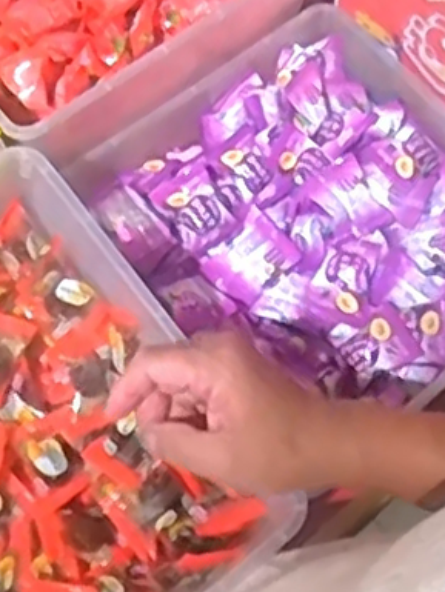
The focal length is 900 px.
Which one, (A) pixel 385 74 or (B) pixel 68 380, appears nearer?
(B) pixel 68 380

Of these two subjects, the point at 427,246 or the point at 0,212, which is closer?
the point at 0,212

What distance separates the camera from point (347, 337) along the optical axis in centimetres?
67.6

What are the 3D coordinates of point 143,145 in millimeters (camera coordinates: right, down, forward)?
(-61, -118, 697)

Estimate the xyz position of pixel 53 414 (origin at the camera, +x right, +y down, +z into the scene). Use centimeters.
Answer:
(-11.2, 7.7, 60.5)

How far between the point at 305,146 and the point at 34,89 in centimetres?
21.8

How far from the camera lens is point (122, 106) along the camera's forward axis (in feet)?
2.291

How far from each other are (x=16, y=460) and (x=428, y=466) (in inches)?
10.76

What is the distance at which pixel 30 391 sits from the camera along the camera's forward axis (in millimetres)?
621

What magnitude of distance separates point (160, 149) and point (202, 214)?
7.2 centimetres

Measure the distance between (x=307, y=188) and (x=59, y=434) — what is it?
0.267 m

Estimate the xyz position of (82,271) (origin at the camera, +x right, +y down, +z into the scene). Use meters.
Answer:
(-0.096, -0.018, 0.621)

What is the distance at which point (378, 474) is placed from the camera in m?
0.475

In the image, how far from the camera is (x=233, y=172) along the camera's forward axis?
705 millimetres

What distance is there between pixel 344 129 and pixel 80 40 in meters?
0.219

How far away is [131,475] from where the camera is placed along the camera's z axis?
22.89 inches

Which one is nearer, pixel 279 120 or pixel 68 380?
pixel 68 380

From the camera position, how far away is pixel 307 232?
70.2cm

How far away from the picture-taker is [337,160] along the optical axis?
0.695 metres

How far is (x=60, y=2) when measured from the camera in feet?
2.271

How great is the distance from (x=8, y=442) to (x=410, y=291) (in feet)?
0.995
